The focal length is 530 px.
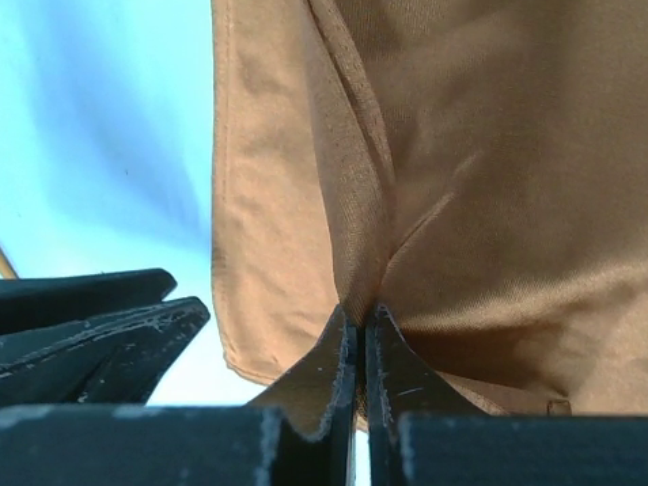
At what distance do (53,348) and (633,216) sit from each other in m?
0.177

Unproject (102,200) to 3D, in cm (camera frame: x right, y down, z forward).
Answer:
(-10.3, -2.0, 25.6)

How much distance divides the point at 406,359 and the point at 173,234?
16.8 centimetres

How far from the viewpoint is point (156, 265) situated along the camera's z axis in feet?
0.855

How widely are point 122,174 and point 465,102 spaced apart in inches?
6.21

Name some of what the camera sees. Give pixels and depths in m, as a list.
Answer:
- napkin (538, 194): 0.149 m

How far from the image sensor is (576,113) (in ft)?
0.444

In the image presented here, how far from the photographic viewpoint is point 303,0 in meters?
0.151

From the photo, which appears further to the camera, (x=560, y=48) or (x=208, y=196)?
(x=208, y=196)

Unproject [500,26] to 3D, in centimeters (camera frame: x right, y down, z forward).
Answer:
(4.6, -5.6, 13.5)

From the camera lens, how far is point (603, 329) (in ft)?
0.527

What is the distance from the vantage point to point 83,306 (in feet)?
0.683

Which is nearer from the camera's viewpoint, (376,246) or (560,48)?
(560,48)

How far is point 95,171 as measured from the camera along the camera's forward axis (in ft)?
0.815

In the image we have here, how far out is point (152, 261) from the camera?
0.260 metres

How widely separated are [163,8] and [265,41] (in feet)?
0.138

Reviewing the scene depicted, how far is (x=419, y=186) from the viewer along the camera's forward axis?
164 millimetres

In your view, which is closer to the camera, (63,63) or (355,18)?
(355,18)
